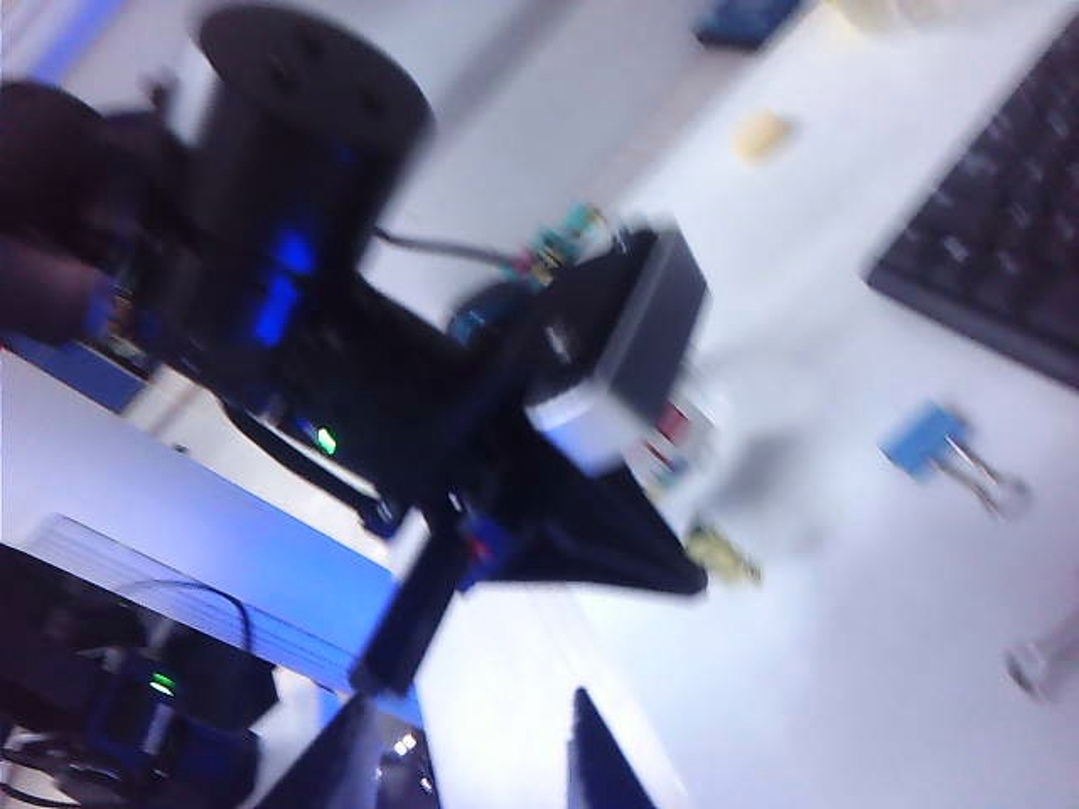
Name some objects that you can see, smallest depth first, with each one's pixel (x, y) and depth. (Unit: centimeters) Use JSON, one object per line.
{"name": "gray cylindrical object", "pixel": [299, 130], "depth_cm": 17.9}
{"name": "blue binder clip", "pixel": [934, 440], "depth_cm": 27.7}
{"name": "dark blue object", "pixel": [926, 439], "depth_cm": 27.9}
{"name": "black keyboard", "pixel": [992, 257], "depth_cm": 28.6}
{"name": "small yellow object", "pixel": [762, 132], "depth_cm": 47.3}

